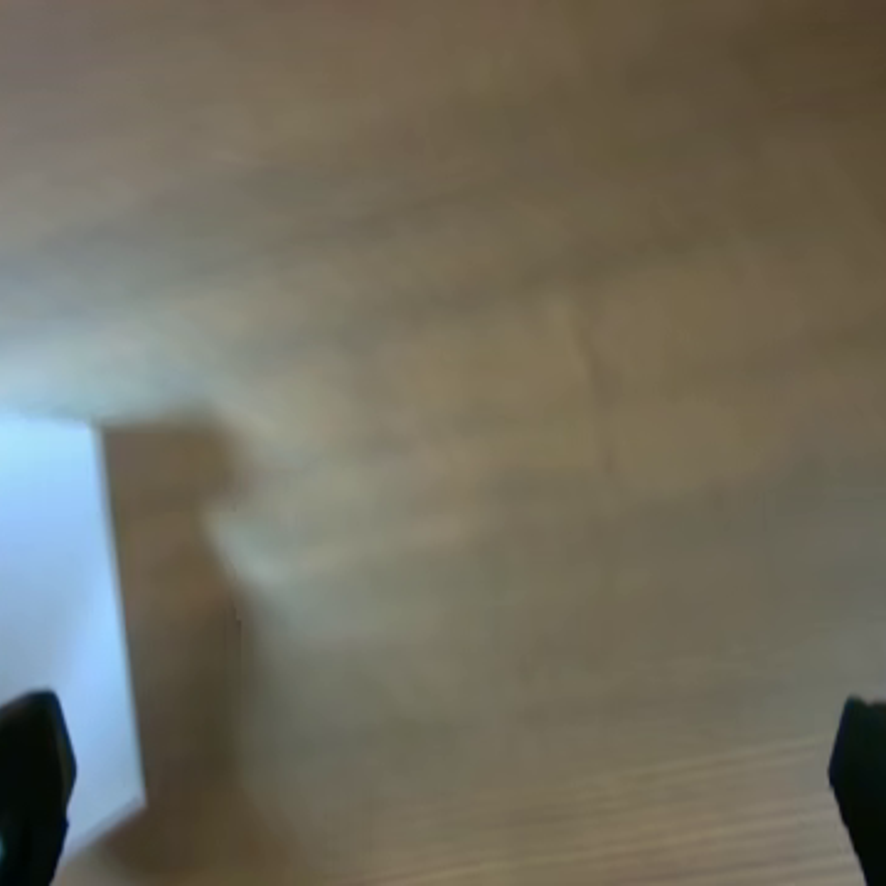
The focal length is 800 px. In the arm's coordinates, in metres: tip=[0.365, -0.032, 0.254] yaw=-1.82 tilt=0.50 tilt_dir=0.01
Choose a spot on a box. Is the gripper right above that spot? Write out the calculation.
Box: at (23, 458)
Going straight down, the gripper lands at: (560, 551)
Error right in the picture ~ -0.230 m
Error up in the picture ~ 0.041 m
Picture right, in the arm's axes = (cos(yaw), sin(yaw)) = (cos(-1.82), sin(-1.82)) = (-0.247, -0.969)
Picture up, in the arm's axes = (-sin(yaw), cos(yaw)) = (0.969, -0.247)
Move = error right * picture right + error up * picture up = -0.230 * (-0.247, -0.969) + 0.041 * (0.969, -0.247) = (0.097, 0.213) m
New position = tip + move = (0.365, -0.032) + (0.097, 0.213) = (0.462, 0.181) m
Length of the move = sqrt(0.097**2 + 0.213**2) = 0.234 m
Lined up (within 0.02 m)? 0.234 >= 0.02, so no
